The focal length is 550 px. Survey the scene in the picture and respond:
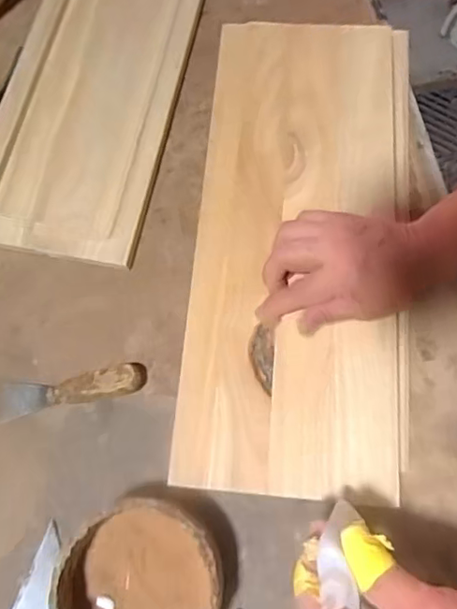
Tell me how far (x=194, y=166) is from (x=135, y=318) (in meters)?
0.168

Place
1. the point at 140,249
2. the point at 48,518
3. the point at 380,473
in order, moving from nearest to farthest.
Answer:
the point at 380,473 → the point at 48,518 → the point at 140,249

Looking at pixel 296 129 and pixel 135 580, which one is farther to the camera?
pixel 296 129

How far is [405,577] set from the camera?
12.41 inches

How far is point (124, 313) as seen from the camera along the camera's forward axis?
53.1cm

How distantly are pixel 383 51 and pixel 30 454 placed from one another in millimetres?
510

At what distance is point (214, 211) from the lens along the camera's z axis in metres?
0.498

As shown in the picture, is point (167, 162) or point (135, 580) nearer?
point (135, 580)

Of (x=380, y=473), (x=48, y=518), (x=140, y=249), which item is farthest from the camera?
(x=140, y=249)

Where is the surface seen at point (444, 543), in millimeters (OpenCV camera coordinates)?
(175, 191, 456)

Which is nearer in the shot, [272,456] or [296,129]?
[272,456]

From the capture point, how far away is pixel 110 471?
484 mm

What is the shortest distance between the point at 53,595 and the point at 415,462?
0.294 metres

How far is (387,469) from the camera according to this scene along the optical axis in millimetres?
433

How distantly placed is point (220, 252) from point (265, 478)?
19.1 cm

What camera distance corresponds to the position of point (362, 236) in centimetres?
42.8

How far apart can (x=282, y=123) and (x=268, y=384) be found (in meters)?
0.247

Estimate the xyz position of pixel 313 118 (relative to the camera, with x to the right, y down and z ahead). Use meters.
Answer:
(0.083, -0.182, 0.516)

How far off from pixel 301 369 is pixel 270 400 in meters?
0.035

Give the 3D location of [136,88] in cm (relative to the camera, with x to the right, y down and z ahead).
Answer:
(-10.4, -24.6, 60.4)

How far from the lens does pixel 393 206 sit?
1.612ft

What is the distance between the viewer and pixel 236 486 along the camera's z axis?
0.443 m

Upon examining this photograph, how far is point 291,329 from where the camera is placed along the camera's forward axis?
1.510 ft
